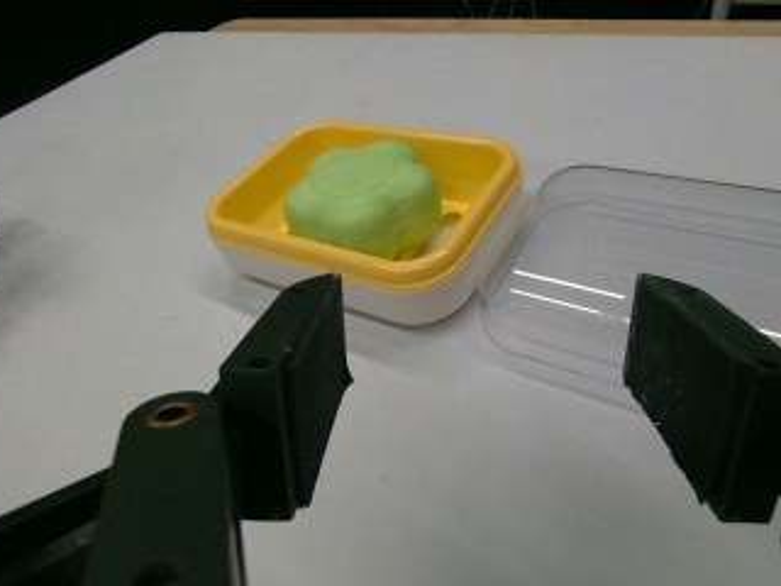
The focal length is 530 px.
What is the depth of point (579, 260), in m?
0.224
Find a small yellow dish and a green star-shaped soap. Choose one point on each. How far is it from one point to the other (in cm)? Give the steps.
Small yellow dish: pixel (411, 289), depth ≈ 19.1 cm
Green star-shaped soap: pixel (364, 203), depth ≈ 20.5 cm
Gap across the image ≈ 3.8 cm
Depth gap = 20.5 - 19.1 = 1.4 cm
Straight-line distance = sqrt(gap across the image^2 + depth gap^2) = sqrt(3.8^2 + 1.4^2) = 4.0 cm
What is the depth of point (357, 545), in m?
0.159
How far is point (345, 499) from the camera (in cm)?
17.0
